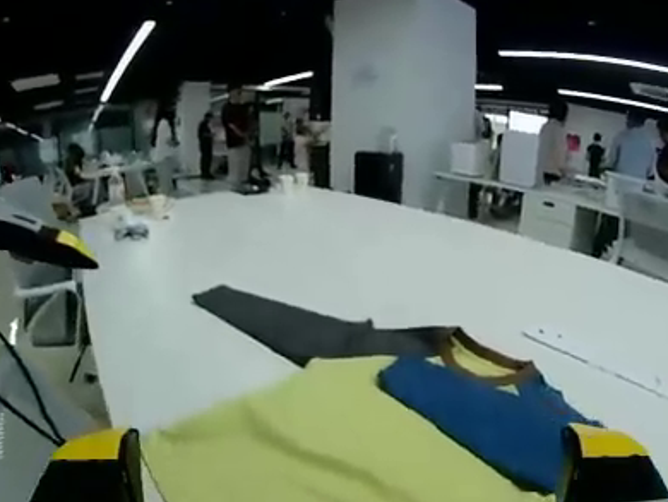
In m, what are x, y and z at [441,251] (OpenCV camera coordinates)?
(0.278, -0.002, 0.918)

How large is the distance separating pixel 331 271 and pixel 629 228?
5.542 feet

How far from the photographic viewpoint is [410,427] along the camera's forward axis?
0.35m

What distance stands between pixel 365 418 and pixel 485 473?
0.14m

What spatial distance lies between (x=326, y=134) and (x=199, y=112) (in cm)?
334.6

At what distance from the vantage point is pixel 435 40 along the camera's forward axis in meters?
2.78

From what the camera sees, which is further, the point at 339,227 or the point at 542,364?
the point at 339,227

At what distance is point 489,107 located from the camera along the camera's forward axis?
5521 millimetres

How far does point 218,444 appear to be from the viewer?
1.060 ft

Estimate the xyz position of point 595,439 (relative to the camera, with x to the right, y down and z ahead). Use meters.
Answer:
(0.078, 0.055, 0.077)

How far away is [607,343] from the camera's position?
18.73 inches

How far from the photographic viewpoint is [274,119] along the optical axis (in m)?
5.22

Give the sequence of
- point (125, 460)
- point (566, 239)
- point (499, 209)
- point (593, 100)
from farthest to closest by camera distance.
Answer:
point (593, 100)
point (499, 209)
point (566, 239)
point (125, 460)

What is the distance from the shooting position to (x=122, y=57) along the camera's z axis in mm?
4416

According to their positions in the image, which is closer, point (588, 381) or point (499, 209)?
point (588, 381)

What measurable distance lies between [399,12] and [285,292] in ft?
9.84

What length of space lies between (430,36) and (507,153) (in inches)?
53.00

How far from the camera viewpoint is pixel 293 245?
96.2 cm

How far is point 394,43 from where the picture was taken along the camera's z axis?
9.097ft

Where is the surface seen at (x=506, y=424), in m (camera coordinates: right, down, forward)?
(0.191, 0.190, 0.336)

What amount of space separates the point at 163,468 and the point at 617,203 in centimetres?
243.0

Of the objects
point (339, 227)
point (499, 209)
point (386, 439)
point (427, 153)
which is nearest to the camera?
point (386, 439)

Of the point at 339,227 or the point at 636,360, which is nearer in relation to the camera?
the point at 636,360
